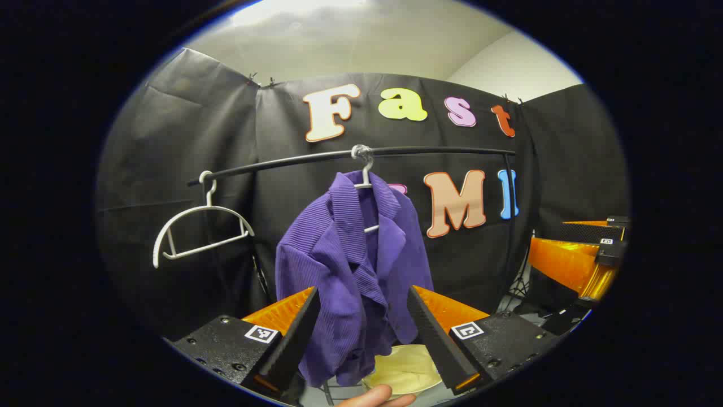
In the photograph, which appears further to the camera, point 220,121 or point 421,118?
point 421,118

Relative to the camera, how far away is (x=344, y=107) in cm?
68.5

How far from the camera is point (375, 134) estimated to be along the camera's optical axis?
69.2 centimetres

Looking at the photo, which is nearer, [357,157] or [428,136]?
[357,157]

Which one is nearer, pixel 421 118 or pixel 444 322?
pixel 444 322

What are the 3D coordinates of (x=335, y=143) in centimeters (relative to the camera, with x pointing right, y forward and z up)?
(-10.7, 69.1, 29.3)

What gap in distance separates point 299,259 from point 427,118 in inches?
32.12

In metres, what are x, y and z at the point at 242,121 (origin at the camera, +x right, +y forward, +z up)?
(-0.499, 0.554, 0.402)

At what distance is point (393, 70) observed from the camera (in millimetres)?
724

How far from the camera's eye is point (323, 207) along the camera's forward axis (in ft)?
0.82

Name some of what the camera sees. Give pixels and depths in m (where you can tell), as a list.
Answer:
- black rail (430, 150): 0.361 m
- purple jacket (350, 265)
- bare white hanger (195, 232)

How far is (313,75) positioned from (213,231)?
979 millimetres

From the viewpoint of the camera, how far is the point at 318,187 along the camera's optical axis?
0.69m

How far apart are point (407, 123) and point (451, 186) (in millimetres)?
359

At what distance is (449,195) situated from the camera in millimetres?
679

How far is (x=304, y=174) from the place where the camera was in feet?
2.25

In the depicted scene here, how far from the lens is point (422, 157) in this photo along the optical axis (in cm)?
68.6

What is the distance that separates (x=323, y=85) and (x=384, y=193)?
2.583ft
